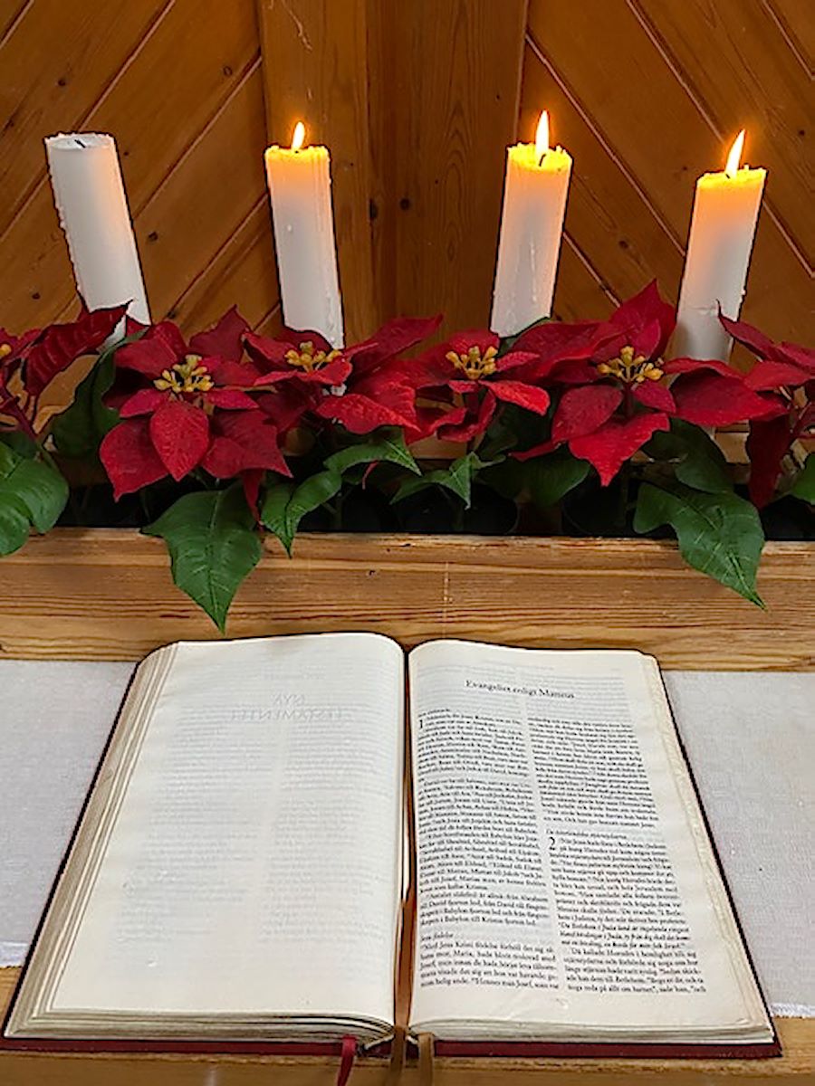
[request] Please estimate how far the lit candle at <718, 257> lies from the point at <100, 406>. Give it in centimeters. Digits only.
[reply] 47.5
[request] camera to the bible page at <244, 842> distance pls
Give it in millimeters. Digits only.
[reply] 1042
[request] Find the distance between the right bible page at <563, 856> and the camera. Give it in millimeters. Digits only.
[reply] 1041
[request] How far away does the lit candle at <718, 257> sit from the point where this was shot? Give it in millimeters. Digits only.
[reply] 1173
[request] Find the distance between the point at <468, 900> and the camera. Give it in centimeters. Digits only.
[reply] 100.4
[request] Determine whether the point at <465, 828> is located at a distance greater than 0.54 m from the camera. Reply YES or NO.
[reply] YES
